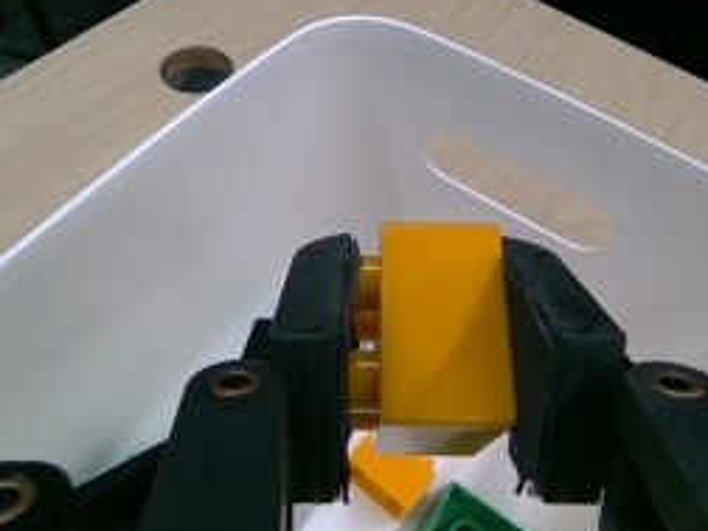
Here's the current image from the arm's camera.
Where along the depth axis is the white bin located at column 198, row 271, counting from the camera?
Approx. 0.240 m.
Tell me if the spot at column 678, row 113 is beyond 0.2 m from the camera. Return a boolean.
True
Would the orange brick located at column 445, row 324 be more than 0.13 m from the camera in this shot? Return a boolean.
False
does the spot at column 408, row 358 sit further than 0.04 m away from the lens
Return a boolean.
True
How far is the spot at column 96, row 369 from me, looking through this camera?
Approx. 0.213 m.
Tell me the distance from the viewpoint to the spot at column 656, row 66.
Approx. 0.470 m.
